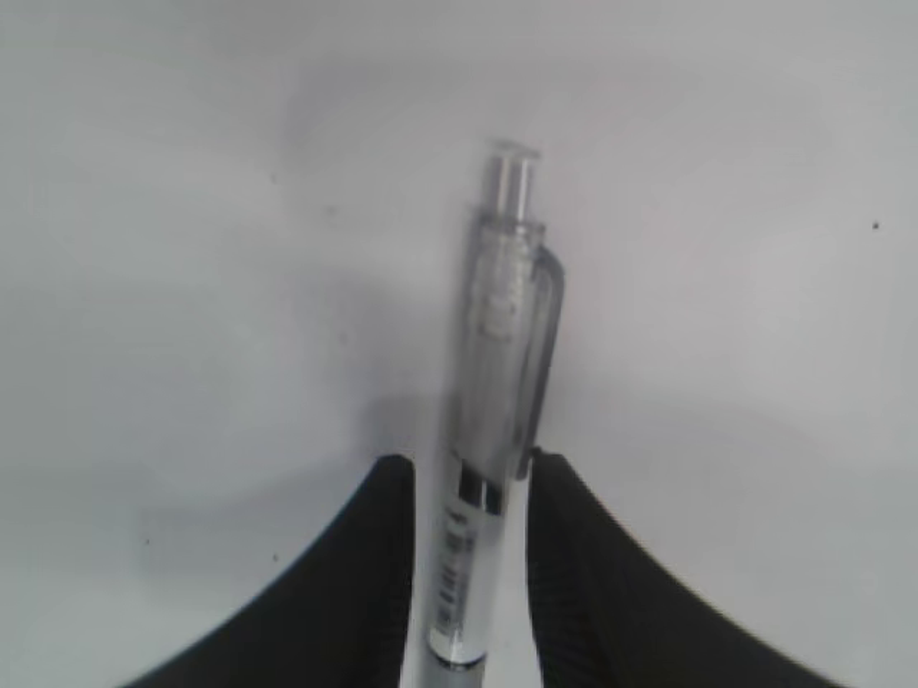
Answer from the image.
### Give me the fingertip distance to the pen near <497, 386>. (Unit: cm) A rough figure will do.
about 2cm

